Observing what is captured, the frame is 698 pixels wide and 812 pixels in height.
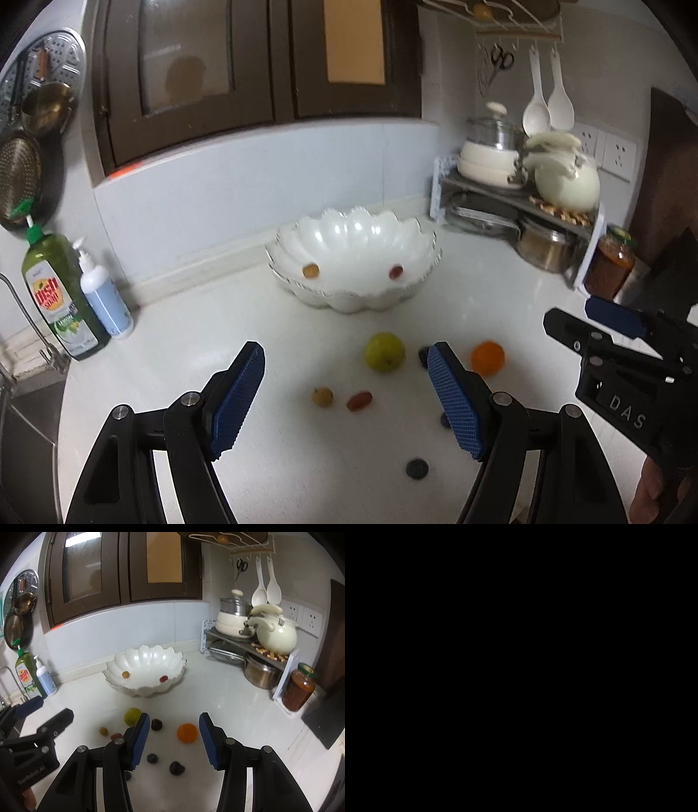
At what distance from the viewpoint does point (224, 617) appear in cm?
44.0

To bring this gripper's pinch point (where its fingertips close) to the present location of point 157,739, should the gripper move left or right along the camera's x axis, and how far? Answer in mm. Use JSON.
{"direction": "left", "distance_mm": 40}

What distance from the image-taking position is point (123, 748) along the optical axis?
0.07 m

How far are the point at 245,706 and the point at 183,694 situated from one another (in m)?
0.20

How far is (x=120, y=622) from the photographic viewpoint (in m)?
0.46

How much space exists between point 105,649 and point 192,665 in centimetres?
37.2

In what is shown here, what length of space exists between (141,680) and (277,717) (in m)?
0.47

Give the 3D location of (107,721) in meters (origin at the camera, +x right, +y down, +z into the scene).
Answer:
(-0.183, 0.112, 0.320)

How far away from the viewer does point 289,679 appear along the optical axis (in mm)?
303

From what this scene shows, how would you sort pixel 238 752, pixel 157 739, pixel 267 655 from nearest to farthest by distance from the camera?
pixel 238 752 → pixel 157 739 → pixel 267 655

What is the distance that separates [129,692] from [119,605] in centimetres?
39.7

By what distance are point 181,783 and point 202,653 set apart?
569 mm

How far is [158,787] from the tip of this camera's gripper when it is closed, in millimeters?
178

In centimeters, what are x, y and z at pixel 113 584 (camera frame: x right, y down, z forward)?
(-25.8, -40.5, 40.7)

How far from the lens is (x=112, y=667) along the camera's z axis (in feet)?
1.48

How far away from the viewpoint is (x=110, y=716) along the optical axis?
0.34 meters

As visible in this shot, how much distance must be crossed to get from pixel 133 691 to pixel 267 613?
47.2 centimetres

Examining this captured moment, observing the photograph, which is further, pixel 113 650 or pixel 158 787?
pixel 113 650

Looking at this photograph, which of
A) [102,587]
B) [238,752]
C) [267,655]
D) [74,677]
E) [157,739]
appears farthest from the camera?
[74,677]

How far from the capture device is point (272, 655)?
1.096 feet

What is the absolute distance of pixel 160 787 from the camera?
18.9cm

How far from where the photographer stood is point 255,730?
279 mm

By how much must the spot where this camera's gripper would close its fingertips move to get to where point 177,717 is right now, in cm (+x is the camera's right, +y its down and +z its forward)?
(0.6, 5.9, 20.4)

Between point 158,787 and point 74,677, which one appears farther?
point 74,677

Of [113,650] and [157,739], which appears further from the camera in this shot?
[113,650]

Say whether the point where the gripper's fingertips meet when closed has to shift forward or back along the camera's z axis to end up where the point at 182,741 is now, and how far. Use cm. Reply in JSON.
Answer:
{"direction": "forward", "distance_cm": 13.4}

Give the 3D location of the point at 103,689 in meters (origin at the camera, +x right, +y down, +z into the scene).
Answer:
(-0.251, 0.034, 0.429)
